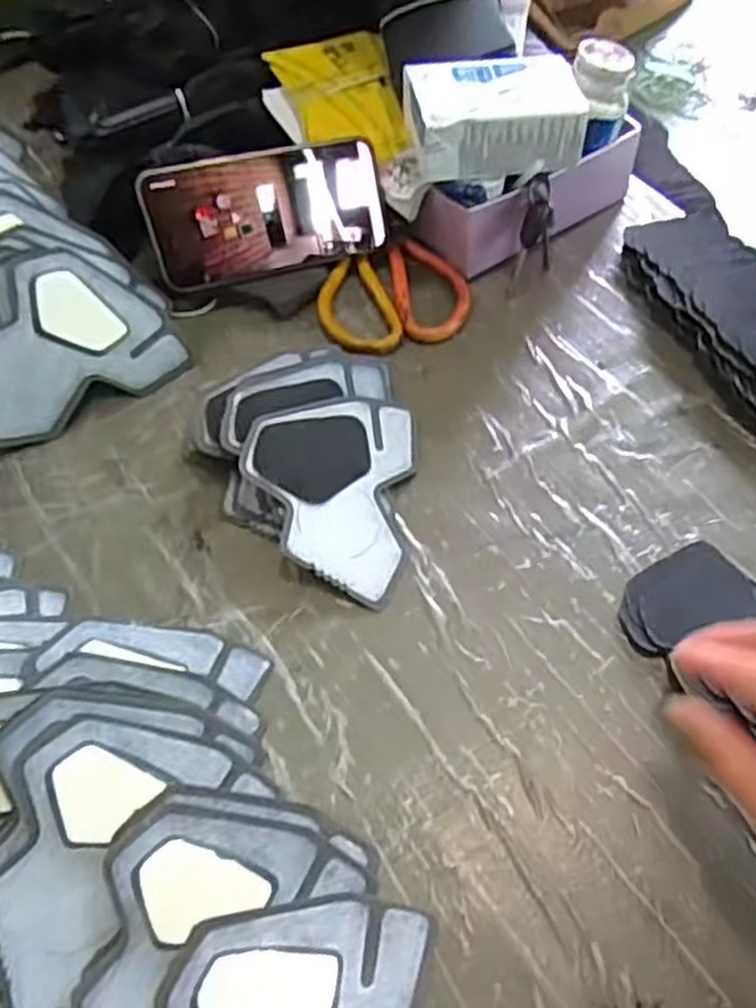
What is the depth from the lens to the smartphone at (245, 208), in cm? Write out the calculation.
Edge pixels: (148, 235), (380, 195)
Actual size parallel to the image plane ~ 15.8 cm
Size in the image = sqrt((380 - 148)**2 + (235 - 195)**2) = 235 px
Focal length ~ 790 px
Depth = focal length * actual size / size in the image = 790 * 15.8 / 235 = 53.1 cm
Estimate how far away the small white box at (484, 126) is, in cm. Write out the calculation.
Edge pixels: (406, 121), (589, 108)
Actual size parallel to the image plane ~ 12.0 cm
Size in the image = sqrt((589 - 406)**2 + (121 - 108)**2) = 183 px
Depth = focal length * actual size / size in the image = 790 * 12.0 / 183 = 51.8 cm
